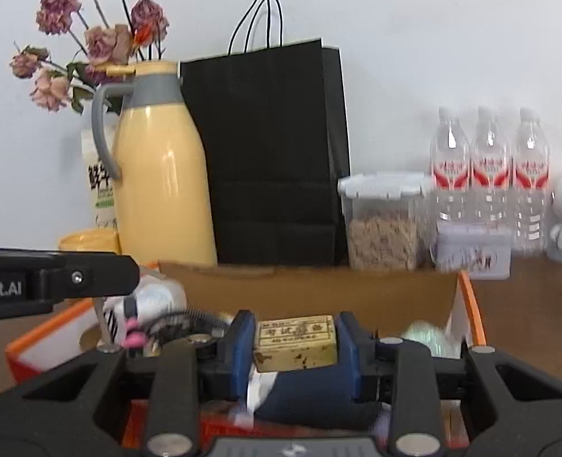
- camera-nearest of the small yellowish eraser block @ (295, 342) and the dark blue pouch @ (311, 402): the small yellowish eraser block
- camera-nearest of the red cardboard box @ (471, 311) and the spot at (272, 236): the red cardboard box @ (471, 311)
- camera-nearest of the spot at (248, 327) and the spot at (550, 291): the spot at (248, 327)
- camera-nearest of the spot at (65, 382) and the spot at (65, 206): the spot at (65, 382)
